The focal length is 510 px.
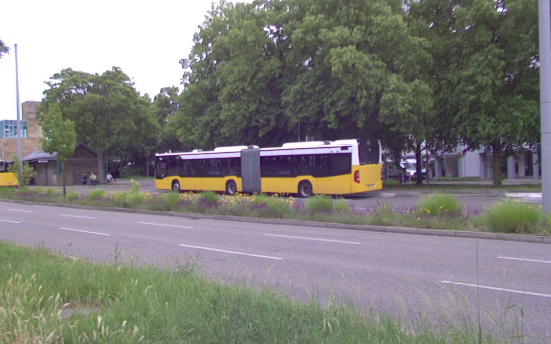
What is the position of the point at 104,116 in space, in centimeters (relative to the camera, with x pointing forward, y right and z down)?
(5754, -1989, -636)

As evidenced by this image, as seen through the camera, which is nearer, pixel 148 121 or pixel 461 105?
pixel 461 105

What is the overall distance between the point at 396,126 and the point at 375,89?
223 centimetres

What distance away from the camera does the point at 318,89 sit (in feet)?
97.3

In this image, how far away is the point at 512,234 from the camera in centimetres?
1279

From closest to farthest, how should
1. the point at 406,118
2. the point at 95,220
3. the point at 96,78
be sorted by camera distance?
the point at 95,220
the point at 406,118
the point at 96,78

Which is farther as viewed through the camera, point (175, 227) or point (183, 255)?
point (175, 227)

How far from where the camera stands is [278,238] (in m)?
13.1

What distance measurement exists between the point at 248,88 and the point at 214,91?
7455 millimetres

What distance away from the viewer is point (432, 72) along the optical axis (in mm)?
30803

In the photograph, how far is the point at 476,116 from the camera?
1123 inches

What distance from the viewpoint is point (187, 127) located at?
39.4 metres

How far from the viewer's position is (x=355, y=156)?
1020 inches

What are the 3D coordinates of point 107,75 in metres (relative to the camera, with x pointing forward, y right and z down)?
(54.67, -18.59, -10.35)

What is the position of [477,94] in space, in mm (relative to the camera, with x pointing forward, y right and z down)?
(30838, 11861, -4450)

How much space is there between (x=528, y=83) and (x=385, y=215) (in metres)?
18.2

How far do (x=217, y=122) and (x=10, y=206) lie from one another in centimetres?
1557

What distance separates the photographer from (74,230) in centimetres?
1469

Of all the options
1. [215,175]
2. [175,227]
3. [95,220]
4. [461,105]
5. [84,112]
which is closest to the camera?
[175,227]

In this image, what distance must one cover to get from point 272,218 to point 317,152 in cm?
1006

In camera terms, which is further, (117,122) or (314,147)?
(117,122)

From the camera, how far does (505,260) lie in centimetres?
953

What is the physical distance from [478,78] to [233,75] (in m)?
15.1
